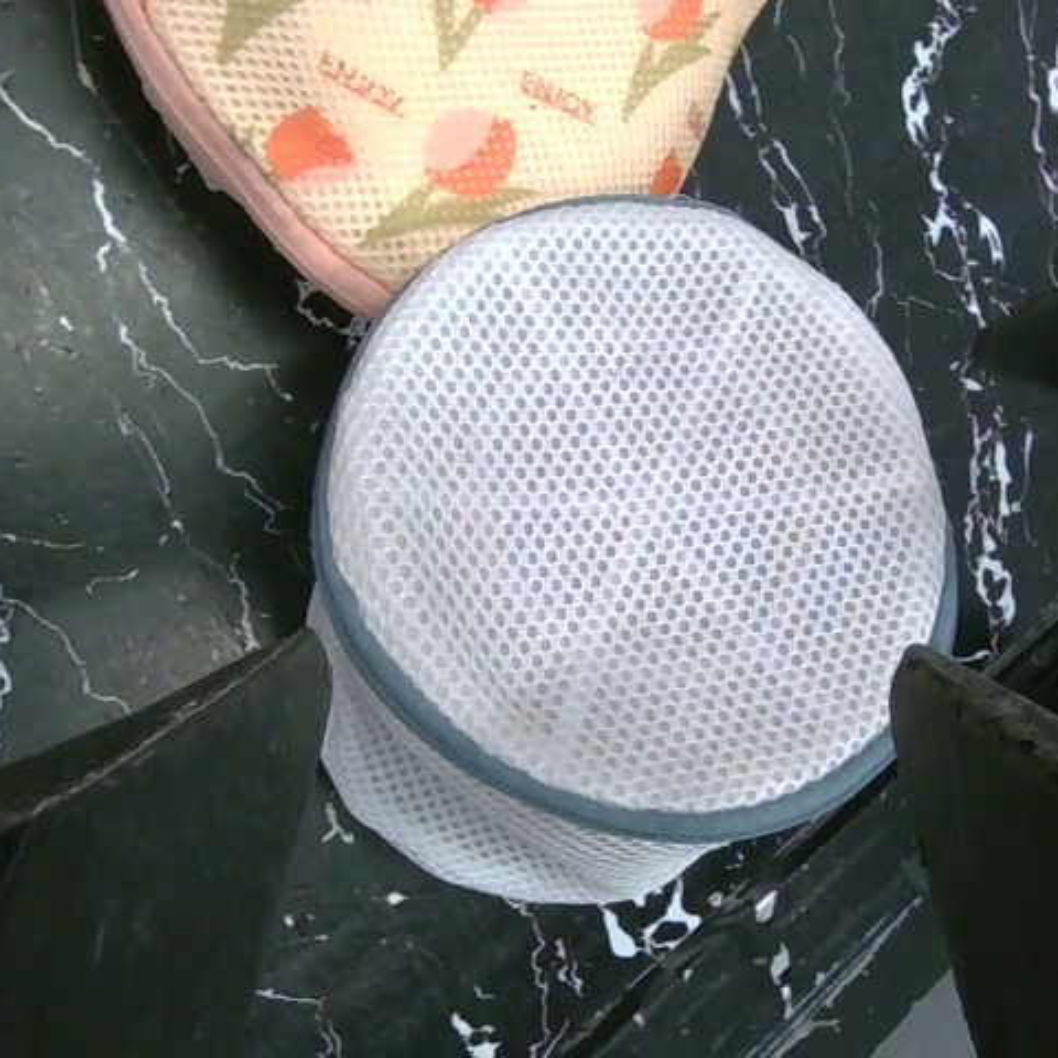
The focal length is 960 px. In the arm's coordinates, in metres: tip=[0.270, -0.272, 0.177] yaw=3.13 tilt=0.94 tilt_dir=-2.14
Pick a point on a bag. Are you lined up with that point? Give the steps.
Bag: at (633, 532)
Going straight down, the gripper lands at: (434, 599)
Gap right in the picture ≈ 0.045 m
Gap up in the picture ≈ 0.012 m
Picture right, in the arm's axes = (cos(yaw), sin(yaw)) = (cos(3.13), sin(3.13)) = (-1.000, 0.012)
Picture up, in the arm's axes = (-sin(yaw), cos(yaw)) = (-0.012, -1.000)
Move = gap right × picture right + gap up × picture up = 0.045 × (-1.000, 0.012) + 0.012 × (-0.012, -1.000) = (-0.045, -0.011) m
Target = tip + move = (0.270, -0.272) + (-0.045, -0.011) = (0.225, -0.283) m
Distance to move = √((-0.045)² + (-0.011)²) = 0.046 m
Lined up (within 0.02 m)? 0.046 ≥ 0.02, so no
